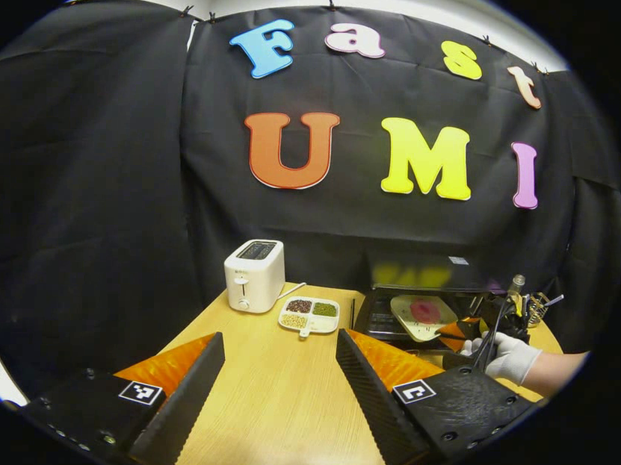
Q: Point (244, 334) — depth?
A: 46.7 cm
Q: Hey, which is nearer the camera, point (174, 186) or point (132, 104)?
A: point (132, 104)
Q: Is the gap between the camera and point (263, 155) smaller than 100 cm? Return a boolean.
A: true
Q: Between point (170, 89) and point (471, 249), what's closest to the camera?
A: point (170, 89)
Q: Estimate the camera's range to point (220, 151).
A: 67.6 cm
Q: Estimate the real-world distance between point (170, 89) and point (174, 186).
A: 38.0 cm
